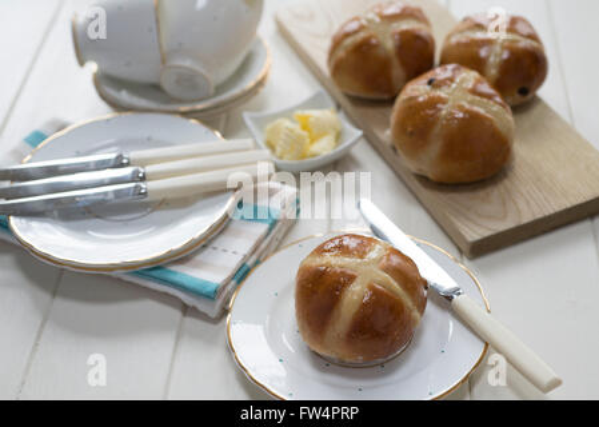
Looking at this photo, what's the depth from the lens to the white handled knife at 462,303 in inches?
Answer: ~26.1 inches
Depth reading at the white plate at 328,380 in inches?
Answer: ~25.3 inches
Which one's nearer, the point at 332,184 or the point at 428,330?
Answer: the point at 428,330
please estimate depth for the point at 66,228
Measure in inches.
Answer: ~29.2 inches
